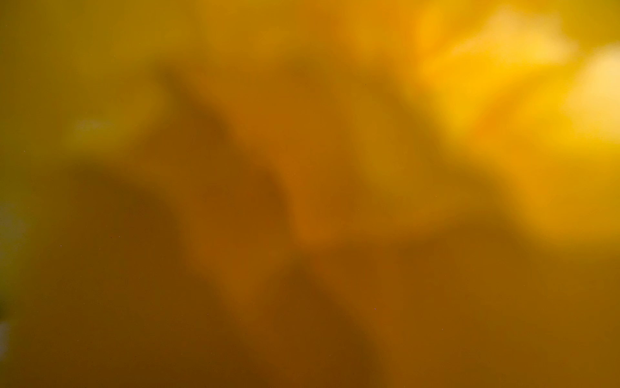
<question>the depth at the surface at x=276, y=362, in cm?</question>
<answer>1.1</answer>
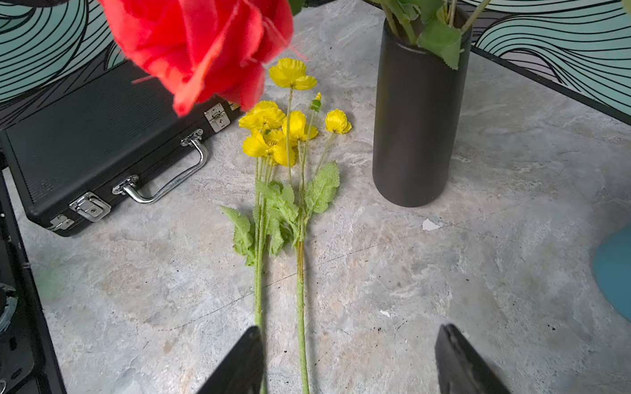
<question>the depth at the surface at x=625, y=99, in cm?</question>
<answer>40.3</answer>
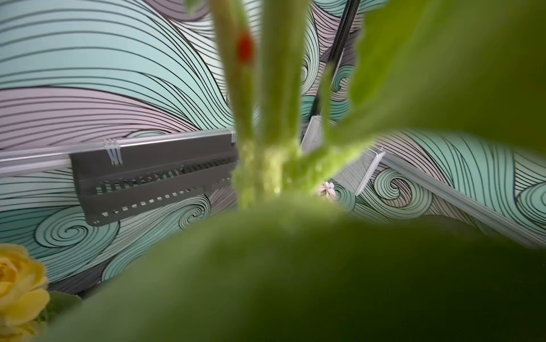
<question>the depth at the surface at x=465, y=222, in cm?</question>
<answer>53.1</answer>
